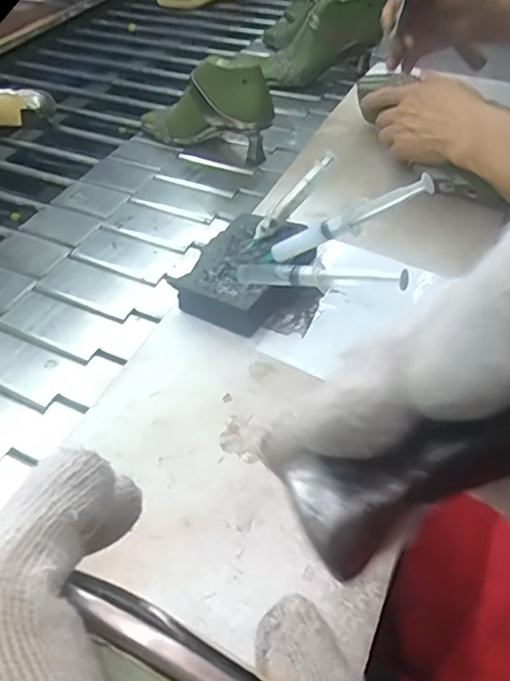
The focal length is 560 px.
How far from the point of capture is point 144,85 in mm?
1030

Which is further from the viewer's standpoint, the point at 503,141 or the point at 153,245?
the point at 153,245

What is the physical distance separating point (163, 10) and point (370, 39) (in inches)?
22.74

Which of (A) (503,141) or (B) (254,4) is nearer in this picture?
(A) (503,141)

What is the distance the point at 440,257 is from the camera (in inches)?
24.89

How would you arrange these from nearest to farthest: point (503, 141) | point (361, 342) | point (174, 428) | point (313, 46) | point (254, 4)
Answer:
point (174, 428)
point (361, 342)
point (503, 141)
point (313, 46)
point (254, 4)

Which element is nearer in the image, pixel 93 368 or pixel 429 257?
pixel 93 368

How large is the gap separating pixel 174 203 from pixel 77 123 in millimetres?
312

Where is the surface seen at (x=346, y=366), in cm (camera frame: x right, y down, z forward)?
(7.5, 2.1, 45.9)

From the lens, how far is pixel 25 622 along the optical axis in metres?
0.11

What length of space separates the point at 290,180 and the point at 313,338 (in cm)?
27.0

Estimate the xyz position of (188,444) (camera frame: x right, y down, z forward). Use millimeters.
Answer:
(-49, 78, 416)

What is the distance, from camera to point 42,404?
0.51 m

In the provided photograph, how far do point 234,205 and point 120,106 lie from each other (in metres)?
0.39

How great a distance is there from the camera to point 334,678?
0.454 feet

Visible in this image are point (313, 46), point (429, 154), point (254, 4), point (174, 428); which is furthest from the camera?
point (254, 4)

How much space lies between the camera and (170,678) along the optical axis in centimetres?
12.3

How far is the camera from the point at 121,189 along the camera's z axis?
76.8 centimetres

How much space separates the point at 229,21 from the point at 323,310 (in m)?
1.00

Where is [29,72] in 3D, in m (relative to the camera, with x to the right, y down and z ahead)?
(-0.444, -0.527, 1.091)

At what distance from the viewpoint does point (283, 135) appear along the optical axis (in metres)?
0.86

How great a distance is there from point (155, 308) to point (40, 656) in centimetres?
50.2

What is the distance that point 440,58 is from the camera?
768mm
